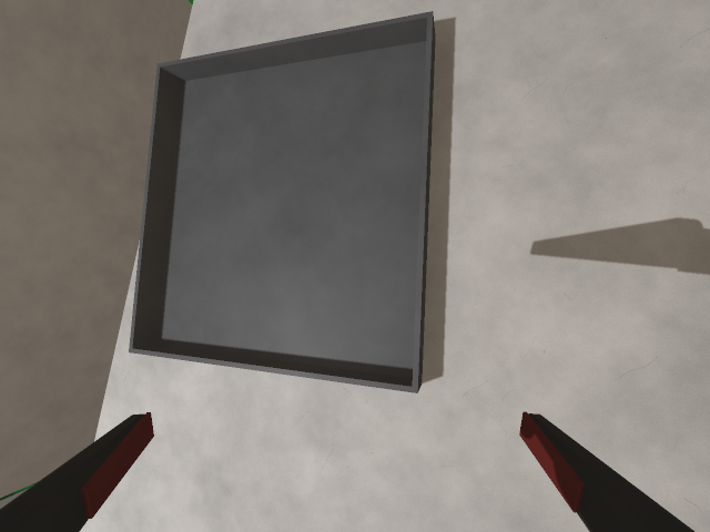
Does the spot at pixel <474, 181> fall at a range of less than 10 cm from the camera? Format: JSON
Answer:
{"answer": false}
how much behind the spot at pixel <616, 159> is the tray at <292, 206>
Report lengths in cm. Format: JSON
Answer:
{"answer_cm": 7.4}
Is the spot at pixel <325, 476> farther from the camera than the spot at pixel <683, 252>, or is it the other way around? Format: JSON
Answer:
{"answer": "spot at pixel <325, 476>"}
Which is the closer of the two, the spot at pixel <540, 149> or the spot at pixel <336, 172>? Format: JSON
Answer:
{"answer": "spot at pixel <540, 149>"}
